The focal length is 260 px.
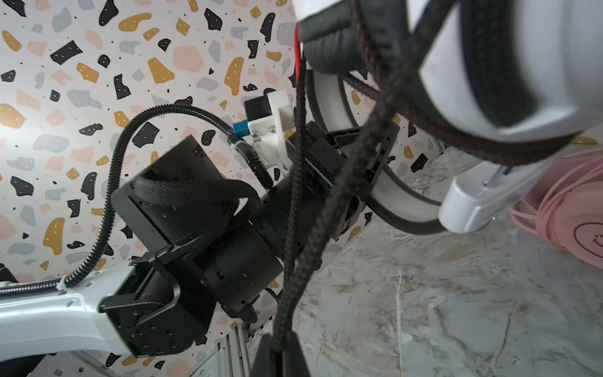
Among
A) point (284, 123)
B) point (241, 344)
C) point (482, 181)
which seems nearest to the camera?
point (482, 181)

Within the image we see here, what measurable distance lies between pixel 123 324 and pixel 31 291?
102mm

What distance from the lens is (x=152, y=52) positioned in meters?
0.526

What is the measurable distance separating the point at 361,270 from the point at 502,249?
24.2cm

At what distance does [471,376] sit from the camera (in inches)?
13.38

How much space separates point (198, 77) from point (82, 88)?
0.225 metres

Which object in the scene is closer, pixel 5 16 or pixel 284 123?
pixel 284 123

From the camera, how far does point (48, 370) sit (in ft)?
0.879

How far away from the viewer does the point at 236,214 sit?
0.198 m

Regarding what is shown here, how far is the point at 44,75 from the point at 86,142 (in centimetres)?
13.2

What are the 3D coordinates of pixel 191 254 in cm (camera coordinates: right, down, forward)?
(-7.7, 4.3, 17.4)

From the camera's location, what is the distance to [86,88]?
1.628 ft

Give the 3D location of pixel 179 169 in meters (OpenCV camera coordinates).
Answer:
(-0.081, -0.011, 0.167)

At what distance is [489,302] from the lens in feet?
1.286

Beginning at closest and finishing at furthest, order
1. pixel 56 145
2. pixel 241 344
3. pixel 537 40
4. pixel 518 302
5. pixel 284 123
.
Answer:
pixel 537 40
pixel 284 123
pixel 518 302
pixel 56 145
pixel 241 344

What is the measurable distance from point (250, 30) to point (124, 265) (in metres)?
0.532

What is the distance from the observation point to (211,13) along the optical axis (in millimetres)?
548

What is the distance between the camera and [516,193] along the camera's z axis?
12.3 centimetres

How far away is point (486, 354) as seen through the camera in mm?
349

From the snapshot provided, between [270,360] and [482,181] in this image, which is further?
[482,181]

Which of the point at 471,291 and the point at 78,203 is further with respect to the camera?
the point at 78,203

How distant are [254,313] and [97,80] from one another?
0.562 metres

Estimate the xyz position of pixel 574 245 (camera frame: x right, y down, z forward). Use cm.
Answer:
(33.2, 6.6, 35.2)
